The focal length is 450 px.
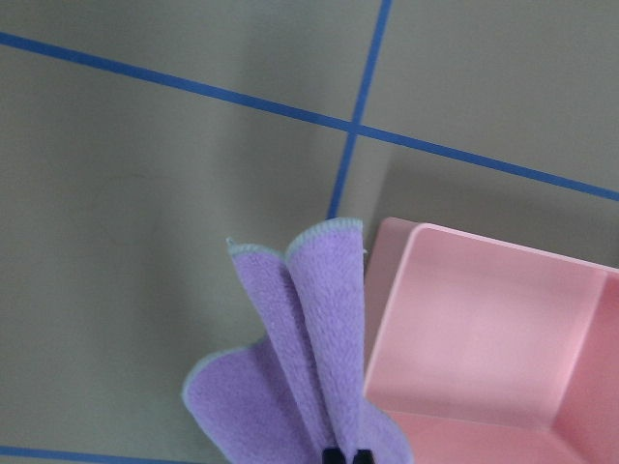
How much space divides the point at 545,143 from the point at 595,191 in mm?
89

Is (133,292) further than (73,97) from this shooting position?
Yes

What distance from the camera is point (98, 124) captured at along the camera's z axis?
1.354ft

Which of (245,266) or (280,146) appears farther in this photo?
(280,146)

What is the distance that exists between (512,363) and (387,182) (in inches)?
10.83

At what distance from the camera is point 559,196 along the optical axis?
51.1 cm

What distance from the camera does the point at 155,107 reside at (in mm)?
419

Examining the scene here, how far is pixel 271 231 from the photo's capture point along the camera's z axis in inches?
18.13

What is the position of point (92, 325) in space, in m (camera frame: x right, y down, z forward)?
(-0.218, 0.095, 0.446)

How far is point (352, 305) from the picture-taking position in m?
0.182

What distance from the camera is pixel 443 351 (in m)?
0.518

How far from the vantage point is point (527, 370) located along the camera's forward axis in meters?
0.545

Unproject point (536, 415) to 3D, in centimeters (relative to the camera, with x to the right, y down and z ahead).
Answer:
(28.3, 23.2, 56.0)

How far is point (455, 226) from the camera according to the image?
0.495 metres

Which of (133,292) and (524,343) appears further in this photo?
(524,343)

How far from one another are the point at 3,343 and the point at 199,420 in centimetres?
34.6

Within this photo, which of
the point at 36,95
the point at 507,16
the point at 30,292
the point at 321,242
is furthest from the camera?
the point at 507,16

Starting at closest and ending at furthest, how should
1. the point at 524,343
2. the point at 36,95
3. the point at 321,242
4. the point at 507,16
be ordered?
the point at 321,242, the point at 36,95, the point at 507,16, the point at 524,343

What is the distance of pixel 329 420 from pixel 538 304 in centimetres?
44.4

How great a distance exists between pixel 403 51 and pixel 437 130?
0.288 ft

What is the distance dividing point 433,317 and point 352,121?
238 millimetres

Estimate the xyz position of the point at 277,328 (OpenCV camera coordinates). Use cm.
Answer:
(-1.4, 4.1, 18.9)

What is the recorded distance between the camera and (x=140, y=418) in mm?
472
